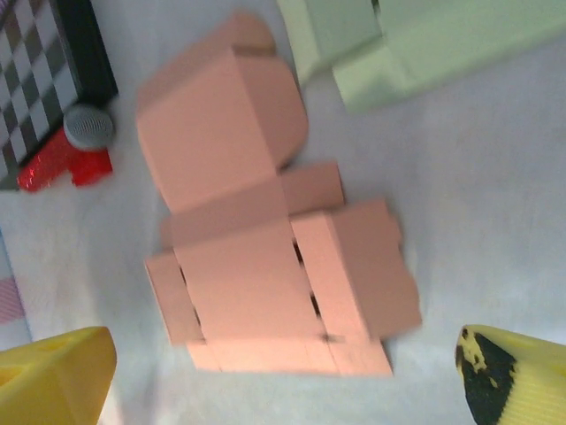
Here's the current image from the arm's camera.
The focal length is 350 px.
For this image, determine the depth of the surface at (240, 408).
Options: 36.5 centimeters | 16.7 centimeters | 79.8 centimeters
36.5 centimeters
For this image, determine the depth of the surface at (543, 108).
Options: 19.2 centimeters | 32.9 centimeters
19.2 centimeters
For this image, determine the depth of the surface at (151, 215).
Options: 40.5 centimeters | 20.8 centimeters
40.5 centimeters
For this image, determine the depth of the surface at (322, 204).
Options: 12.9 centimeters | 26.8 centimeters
26.8 centimeters
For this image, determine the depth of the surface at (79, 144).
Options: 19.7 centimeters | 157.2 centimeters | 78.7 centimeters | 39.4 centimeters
39.4 centimeters
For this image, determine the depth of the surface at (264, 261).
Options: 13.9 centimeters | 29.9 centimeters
29.9 centimeters
